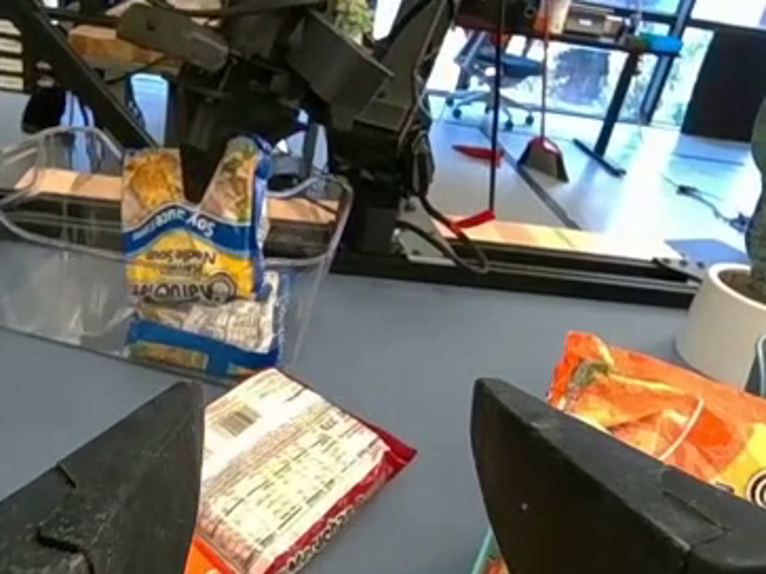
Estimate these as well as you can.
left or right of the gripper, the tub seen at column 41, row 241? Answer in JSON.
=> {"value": "left"}
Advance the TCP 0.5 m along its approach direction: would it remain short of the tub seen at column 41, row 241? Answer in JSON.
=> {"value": false}
